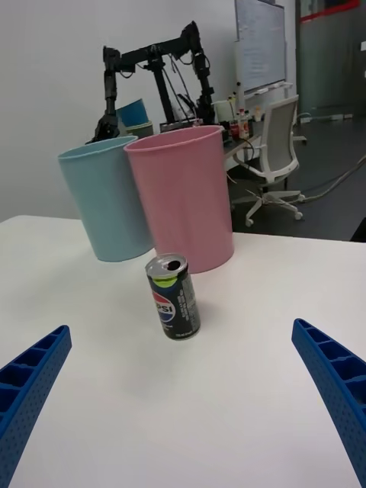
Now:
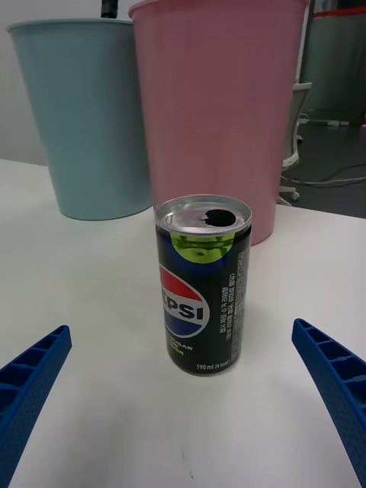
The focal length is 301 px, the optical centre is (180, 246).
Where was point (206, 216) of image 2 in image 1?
[167, 265]
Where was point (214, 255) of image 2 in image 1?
[171, 282]
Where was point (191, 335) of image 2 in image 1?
[169, 320]
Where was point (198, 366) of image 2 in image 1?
[176, 335]
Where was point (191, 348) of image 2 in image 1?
[171, 326]
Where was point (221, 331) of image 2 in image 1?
[183, 316]
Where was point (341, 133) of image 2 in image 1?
[345, 127]
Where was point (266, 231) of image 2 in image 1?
[226, 256]
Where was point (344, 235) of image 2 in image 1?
[278, 252]
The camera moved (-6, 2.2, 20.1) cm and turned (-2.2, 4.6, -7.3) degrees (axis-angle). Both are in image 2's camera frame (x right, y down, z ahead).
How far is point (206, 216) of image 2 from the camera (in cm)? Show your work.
Match in image 1: (167, 265)
Lens distortion: small
Corrected for the turn = (167, 265) rotated by (2.2, -4.6, 7.3) degrees = (141, 250)
Parallax in x = 141 − 206 = -65 px
Pixels from centre = 141 − 180 = -39 px
Depth = (focal length × move right − pixels from centre × move ahead) ÷ parallax = (301 × (-6) − (-39) × 20.1) ÷ (-65) = (-1806 − (-783.9)) ÷ (-65) = -1022.1 ÷ (-65) = 15.7 cm
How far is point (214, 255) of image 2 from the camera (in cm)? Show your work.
Match in image 1: (171, 282)
Lens distortion: small
Corrected for the turn = (171, 282) rotated by (2.2, -4.6, 7.3) degrees = (143, 268)
Parallax in x = 143 − 214 = -71 px
Pixels from centre = 143 − 180 = -37 px
Depth = (focal length × move right − pixels from centre × move ahead) ÷ parallax = (301 × (-6) − (-37) × 20.1) ÷ (-71) = (-1806 − (-743.7)) ÷ (-71) = -1062.3 ÷ (-71) = 15.0 cm
